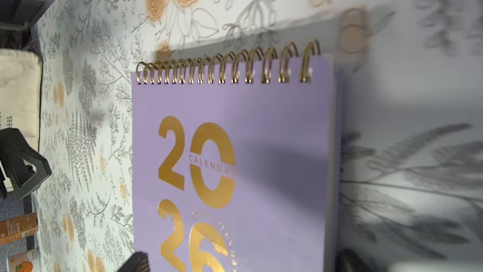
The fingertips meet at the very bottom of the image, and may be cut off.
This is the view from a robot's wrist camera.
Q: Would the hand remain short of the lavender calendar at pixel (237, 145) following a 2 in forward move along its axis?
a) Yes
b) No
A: b
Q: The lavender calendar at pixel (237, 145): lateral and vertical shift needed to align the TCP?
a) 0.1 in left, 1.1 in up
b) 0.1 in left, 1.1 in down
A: a
